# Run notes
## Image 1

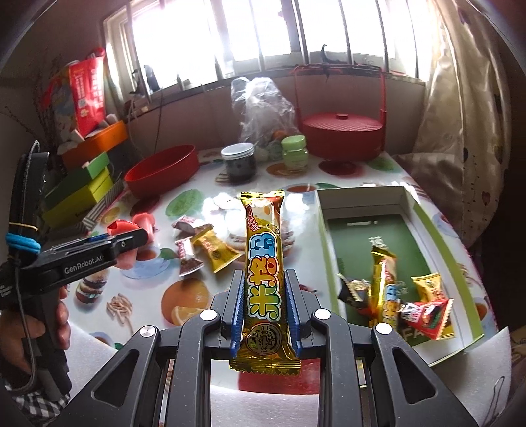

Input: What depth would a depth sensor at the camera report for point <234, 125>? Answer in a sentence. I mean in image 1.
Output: In camera coordinates, point <234, 125> has a depth of 59.7 cm.
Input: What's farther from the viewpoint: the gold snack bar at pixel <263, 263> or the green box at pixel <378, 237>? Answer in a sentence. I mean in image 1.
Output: For the gold snack bar at pixel <263, 263> versus the green box at pixel <378, 237>, the deeper object is the green box.
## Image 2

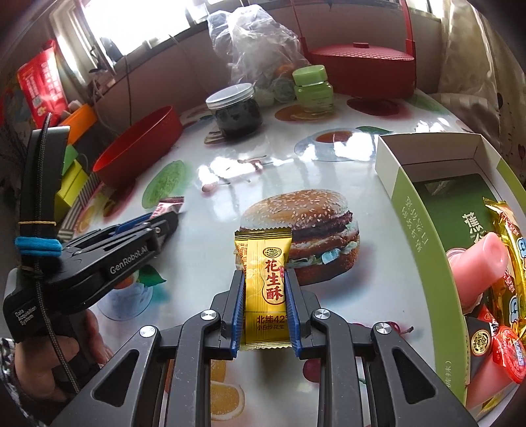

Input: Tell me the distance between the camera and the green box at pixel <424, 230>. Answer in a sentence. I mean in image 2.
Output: The green box at pixel <424, 230> is at a depth of 9.0 cm.
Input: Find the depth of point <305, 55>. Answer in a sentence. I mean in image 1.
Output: Looking through the camera, point <305, 55> is about 45.0 cm away.
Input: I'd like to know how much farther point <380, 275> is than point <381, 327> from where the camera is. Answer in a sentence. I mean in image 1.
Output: How much farther point <380, 275> is than point <381, 327> from the camera: 11.2 cm.
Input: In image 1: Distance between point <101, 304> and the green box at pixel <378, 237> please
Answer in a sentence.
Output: Taking depth into account, point <101, 304> and the green box at pixel <378, 237> are 41.3 cm apart.
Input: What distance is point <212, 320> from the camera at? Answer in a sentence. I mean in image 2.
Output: In camera coordinates, point <212, 320> has a depth of 7.4 cm.
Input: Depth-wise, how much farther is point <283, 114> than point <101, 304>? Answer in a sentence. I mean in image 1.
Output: From the viewpoint, point <283, 114> is farther than point <101, 304> by approximately 21.2 cm.
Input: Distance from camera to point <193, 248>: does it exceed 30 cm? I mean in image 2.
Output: No.
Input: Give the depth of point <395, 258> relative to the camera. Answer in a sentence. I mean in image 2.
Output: The estimated depth of point <395, 258> from the camera is 11.3 cm.
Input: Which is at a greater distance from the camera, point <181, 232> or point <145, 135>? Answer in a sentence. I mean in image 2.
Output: Between point <181, 232> and point <145, 135>, the one lying at greater depth is point <145, 135>.
